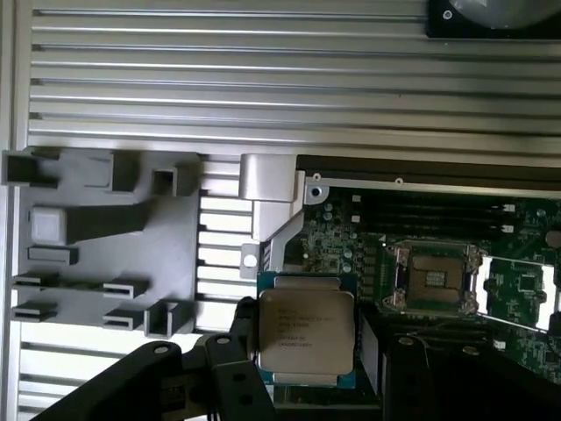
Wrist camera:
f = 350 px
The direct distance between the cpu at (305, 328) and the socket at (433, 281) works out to 26 centimeters.
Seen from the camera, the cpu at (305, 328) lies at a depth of 14 centimeters.
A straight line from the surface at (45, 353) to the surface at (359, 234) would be 40 centimeters long.
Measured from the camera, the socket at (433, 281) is 35 centimeters away.
